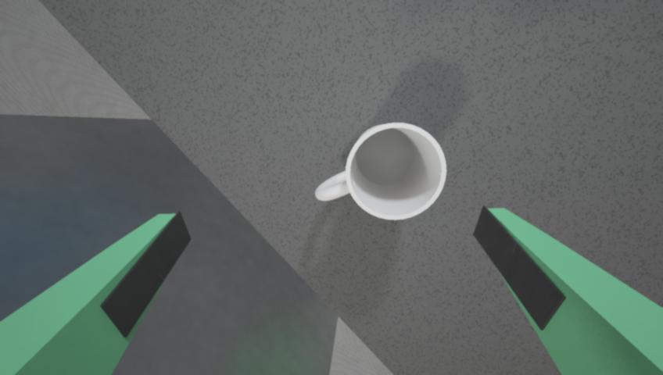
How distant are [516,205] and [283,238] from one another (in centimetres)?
26.5

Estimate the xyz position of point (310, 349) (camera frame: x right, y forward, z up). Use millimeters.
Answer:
(-61, 765, -476)

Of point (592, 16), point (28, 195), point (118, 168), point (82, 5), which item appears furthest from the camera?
point (118, 168)

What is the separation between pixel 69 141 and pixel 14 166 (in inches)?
5.49

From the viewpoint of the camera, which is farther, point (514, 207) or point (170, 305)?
point (170, 305)

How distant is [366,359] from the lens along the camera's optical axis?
4.426ft

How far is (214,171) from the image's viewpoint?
0.32m

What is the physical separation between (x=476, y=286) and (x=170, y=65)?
0.43m

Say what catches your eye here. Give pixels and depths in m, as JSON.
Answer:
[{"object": "mug", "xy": [391, 172], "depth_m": 0.285}]

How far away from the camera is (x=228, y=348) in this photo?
0.58 metres

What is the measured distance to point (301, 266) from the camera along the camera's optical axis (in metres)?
0.33

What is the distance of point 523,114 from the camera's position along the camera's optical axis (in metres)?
0.26

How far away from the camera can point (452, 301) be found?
31.4 cm

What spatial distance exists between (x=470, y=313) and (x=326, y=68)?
1.079 ft

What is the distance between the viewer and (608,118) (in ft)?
0.82

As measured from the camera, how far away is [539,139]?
0.860 feet

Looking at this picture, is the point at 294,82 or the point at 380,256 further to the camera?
the point at 380,256

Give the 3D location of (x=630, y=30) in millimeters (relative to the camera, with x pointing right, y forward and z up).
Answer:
(267, 233, 141)
